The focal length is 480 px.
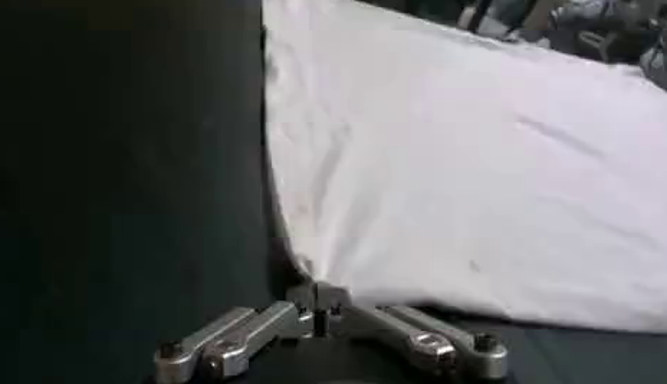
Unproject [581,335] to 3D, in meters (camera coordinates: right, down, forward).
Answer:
(0.136, 0.079, 0.275)

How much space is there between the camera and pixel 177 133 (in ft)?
1.000

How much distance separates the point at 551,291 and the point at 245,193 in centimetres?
18.6

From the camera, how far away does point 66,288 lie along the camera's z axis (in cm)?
20.0

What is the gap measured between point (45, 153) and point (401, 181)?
8.67 inches

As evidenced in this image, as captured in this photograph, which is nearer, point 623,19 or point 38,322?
point 38,322

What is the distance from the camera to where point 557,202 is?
0.356 m

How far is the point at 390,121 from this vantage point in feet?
1.251

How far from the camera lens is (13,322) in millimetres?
182

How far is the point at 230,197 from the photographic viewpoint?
27.5 cm

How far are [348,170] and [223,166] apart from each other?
82mm

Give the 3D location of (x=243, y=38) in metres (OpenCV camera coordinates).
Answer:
(-0.085, -0.145, 0.439)

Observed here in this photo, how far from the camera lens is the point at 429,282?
0.837 feet

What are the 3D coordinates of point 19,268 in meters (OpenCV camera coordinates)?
(-0.139, 0.034, 0.199)

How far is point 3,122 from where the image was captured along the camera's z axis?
0.262 m

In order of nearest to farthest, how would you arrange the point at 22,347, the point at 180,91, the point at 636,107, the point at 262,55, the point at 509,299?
the point at 22,347 → the point at 509,299 → the point at 180,91 → the point at 262,55 → the point at 636,107

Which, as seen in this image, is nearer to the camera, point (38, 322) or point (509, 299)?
point (38, 322)

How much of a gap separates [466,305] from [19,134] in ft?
0.875

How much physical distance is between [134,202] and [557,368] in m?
0.236

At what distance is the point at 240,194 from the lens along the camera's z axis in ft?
0.917

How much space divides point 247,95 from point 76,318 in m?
0.218

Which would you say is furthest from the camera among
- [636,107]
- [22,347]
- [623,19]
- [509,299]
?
[623,19]

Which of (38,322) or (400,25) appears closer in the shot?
(38,322)
